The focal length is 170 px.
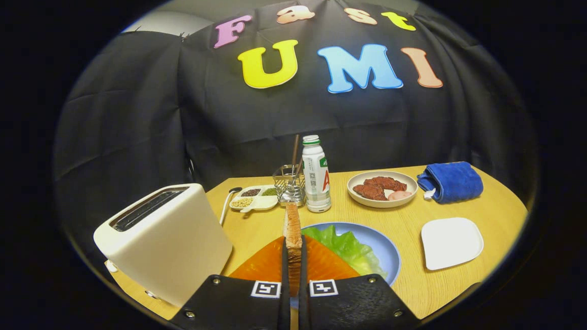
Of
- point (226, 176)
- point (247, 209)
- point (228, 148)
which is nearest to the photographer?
point (247, 209)

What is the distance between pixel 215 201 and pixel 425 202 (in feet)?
2.117

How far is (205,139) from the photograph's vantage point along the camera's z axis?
0.820 metres

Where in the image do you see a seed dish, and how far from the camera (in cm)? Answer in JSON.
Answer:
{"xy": [254, 198], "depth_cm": 48.8}

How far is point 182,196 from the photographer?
184 mm

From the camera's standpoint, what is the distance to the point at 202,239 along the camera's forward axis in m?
0.191

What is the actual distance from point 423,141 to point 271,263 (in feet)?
2.717

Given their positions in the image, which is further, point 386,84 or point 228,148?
point 228,148

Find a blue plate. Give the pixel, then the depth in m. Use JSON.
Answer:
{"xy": [386, 249], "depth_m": 0.194}

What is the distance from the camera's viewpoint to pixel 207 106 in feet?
2.470

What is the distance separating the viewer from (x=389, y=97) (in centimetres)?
58.6

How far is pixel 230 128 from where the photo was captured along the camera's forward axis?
76.8 cm

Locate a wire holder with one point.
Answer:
(289, 185)

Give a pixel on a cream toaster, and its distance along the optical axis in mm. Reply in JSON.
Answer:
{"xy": [166, 239], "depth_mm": 128}

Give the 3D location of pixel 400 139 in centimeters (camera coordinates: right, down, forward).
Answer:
(47.3, -13.6, 62.3)

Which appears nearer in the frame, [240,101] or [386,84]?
[386,84]

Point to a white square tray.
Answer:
(451,242)

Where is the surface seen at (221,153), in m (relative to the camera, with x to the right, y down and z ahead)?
(-0.379, -0.075, 0.822)

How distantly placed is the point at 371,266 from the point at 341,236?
0.085m

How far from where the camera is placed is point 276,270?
0.268 ft

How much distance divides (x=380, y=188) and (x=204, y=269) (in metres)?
0.448

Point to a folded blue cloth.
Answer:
(451, 182)

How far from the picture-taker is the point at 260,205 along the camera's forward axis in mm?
442
